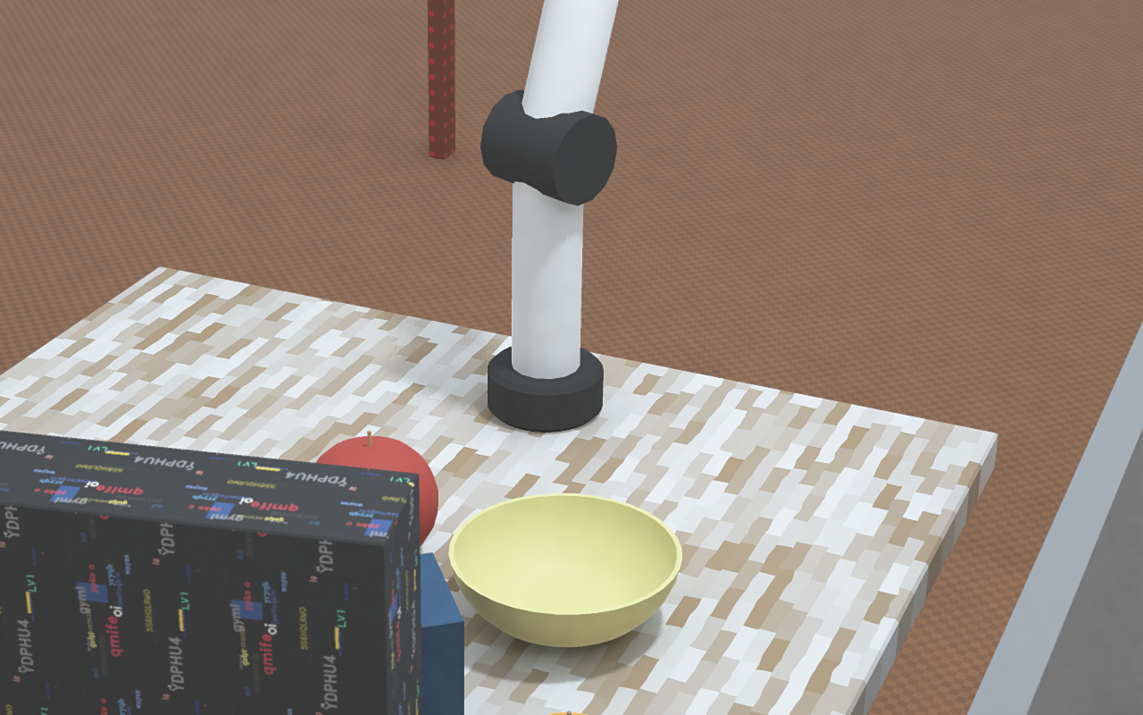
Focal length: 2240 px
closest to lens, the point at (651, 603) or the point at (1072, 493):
point at (1072, 493)
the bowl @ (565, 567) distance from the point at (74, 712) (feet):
2
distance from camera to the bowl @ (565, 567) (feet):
5
